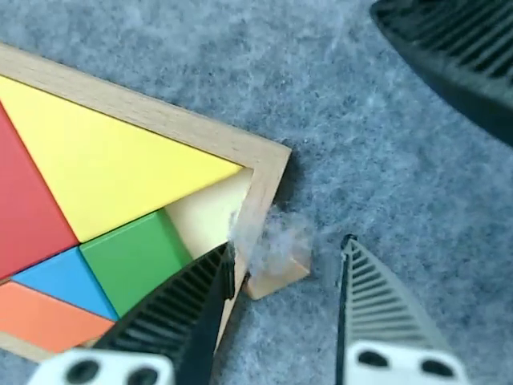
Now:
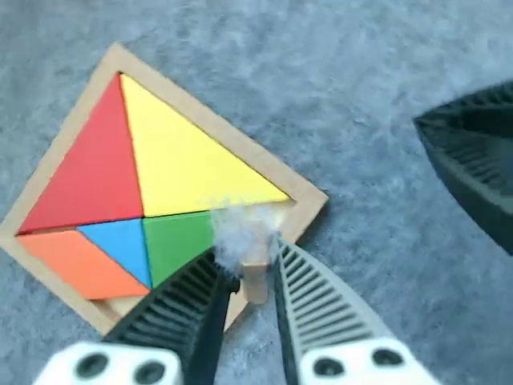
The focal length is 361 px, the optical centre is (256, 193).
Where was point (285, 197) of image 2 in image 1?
[237, 168]
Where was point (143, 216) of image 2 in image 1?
[78, 244]
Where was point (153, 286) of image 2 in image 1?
[120, 315]
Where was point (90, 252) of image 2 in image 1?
[36, 301]
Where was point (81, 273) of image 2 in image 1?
[37, 326]
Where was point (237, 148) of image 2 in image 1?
[159, 124]
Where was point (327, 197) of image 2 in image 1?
[290, 150]
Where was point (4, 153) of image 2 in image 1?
out of view
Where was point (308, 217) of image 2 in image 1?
[275, 182]
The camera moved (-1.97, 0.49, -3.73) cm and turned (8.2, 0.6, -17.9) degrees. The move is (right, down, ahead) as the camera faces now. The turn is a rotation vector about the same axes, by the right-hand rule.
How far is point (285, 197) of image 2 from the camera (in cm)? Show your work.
In image 1: (237, 168)
Lens distortion: small
Corrected for the turn = (237, 168) rotated by (-8.2, -0.6, 17.9) degrees = (234, 214)
Shift in x = 234 − 285 = -51 px
Pixels from centre = 234 − 256 = -22 px
Depth = (focal length × move right − pixels from centre × move ahead) ÷ shift = (361 × (-1.97) − (-22) × (-3.73)) ÷ (-51) = (-711.17 − 82.06) ÷ (-51) = -793.23 ÷ (-51) = 15.6 cm
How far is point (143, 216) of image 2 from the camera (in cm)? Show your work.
In image 1: (78, 244)
Lens distortion: small
Corrected for the turn = (78, 244) rotated by (-8.2, -0.6, 17.9) degrees = (54, 238)
Shift in x = 54 − 143 = -89 px
Pixels from centre = 54 − 256 = -202 px
Depth = (focal length × move right − pixels from centre × move ahead) ÷ shift = (361 × (-1.97) − (-202) × (-3.73)) ÷ (-89) = (-711.17 − 753.46) ÷ (-89) = -1464.63 ÷ (-89) = 16.5 cm
